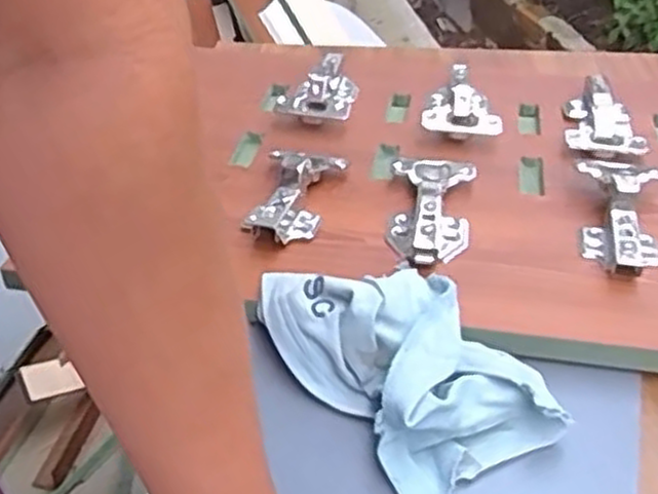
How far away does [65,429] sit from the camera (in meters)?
1.194

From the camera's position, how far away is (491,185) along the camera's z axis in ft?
1.970

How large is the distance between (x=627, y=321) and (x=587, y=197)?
0.116 metres

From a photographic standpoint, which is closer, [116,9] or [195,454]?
[116,9]

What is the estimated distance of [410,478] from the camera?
1.346 feet

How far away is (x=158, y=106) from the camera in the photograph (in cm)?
18.2

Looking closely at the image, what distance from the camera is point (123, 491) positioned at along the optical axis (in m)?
1.135

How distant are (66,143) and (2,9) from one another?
0.033 metres

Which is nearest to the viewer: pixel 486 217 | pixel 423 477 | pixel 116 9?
pixel 116 9

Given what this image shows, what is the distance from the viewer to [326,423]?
445 millimetres

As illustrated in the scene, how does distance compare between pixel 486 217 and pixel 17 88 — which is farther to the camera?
pixel 486 217

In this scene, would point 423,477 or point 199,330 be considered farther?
point 423,477

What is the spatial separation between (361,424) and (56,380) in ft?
2.706

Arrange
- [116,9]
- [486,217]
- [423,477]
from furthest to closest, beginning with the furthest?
[486,217] → [423,477] → [116,9]

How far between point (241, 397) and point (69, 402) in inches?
42.56

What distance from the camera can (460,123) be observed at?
637 millimetres

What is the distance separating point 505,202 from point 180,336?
1.312 ft

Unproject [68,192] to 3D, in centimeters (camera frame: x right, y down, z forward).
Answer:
(-6.3, -1.3, 19.3)

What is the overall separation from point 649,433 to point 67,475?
0.895 meters

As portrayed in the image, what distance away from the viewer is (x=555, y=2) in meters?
2.535

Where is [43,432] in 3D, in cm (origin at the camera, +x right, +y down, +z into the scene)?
(-43.0, 27.8, 121.6)

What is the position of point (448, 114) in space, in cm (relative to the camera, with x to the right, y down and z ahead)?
(9.5, -10.7, 64.1)

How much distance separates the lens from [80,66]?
0.174 meters
